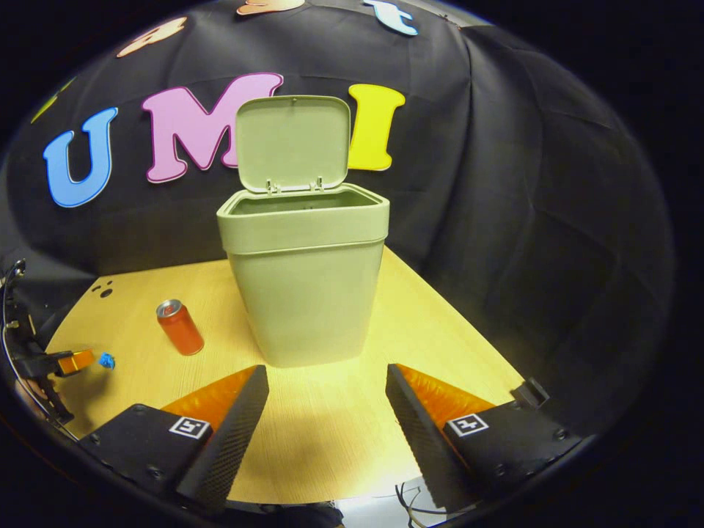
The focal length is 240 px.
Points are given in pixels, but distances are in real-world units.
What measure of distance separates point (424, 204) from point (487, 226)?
22.7 cm

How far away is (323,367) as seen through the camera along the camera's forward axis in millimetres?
365

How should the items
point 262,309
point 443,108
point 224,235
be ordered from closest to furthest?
point 224,235 → point 262,309 → point 443,108

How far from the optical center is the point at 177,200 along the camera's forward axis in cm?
48.5

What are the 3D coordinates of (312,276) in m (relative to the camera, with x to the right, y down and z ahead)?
(-0.045, 0.016, 0.267)

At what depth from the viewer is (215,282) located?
1.885ft

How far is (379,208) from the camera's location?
0.821 ft

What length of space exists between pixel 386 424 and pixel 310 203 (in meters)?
0.426

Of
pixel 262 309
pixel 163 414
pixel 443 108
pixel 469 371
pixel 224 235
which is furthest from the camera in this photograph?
pixel 443 108

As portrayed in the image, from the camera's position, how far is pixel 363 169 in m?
0.614

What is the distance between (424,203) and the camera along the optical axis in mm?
745

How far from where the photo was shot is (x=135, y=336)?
34.5cm

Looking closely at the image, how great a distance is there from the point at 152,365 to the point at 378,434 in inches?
17.23

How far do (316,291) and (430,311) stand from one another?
12.50 inches

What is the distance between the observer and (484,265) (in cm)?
72.4

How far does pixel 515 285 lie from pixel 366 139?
673 millimetres

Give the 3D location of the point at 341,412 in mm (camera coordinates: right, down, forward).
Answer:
(-8, 248, 285)

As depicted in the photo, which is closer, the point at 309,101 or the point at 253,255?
the point at 253,255

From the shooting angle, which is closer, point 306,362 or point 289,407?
point 289,407

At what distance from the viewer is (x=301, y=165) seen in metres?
0.371

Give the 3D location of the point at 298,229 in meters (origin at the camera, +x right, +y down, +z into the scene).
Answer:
(-0.053, -0.040, 0.231)

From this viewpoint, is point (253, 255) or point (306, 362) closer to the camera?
point (253, 255)

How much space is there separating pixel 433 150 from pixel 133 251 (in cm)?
103.6
